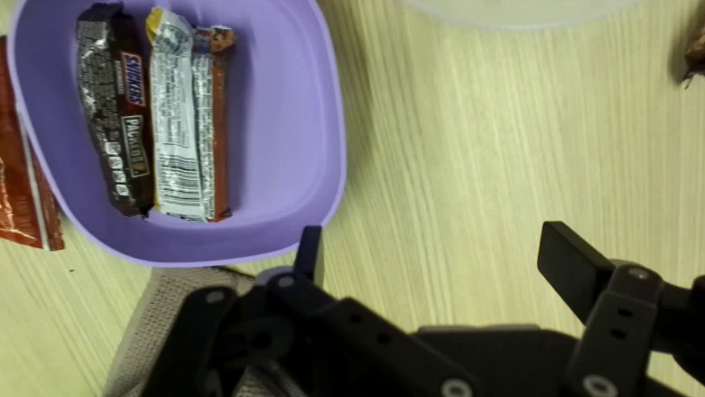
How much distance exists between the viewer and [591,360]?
74 mm

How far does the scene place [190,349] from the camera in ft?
0.283

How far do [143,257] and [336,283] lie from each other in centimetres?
13.3

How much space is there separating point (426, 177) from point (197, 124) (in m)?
0.148

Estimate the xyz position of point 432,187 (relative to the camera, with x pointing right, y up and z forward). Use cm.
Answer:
(5.2, 0.5, 27.6)

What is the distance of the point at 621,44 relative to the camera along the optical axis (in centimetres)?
24.3

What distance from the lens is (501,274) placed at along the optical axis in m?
0.297

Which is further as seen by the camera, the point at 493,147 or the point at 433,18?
the point at 493,147

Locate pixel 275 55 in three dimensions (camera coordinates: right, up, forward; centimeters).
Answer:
(-5.0, 8.5, 24.7)

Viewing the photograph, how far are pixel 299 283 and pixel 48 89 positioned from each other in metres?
0.232

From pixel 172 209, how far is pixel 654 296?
0.244m

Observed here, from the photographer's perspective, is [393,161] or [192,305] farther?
[393,161]

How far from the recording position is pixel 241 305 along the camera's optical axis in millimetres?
108

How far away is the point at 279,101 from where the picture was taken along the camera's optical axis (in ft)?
0.840

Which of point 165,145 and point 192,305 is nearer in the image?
point 192,305

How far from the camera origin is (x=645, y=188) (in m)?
0.273

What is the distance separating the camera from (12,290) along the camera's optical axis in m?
0.310
